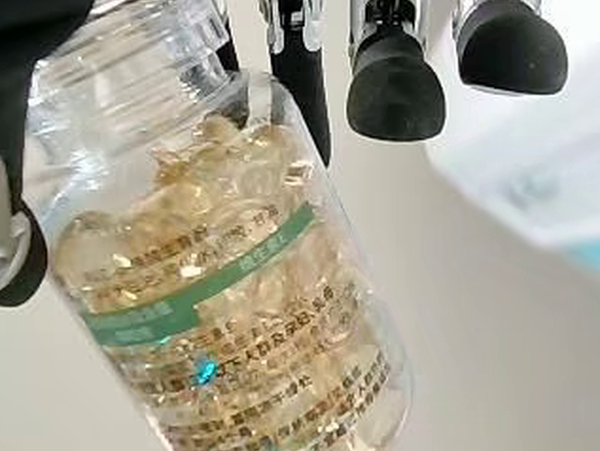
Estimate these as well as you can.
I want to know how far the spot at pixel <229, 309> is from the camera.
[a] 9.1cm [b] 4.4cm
[a] 9.1cm
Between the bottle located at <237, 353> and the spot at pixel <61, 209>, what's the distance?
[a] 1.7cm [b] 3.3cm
[b] 3.3cm
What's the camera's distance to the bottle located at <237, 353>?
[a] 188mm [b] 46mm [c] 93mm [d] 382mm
[c] 93mm
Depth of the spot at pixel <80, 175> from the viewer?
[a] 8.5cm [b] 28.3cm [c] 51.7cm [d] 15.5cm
[a] 8.5cm
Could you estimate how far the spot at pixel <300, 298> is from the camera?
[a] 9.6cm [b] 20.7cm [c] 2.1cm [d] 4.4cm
[a] 9.6cm
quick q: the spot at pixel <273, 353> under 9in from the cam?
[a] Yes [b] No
[a] Yes
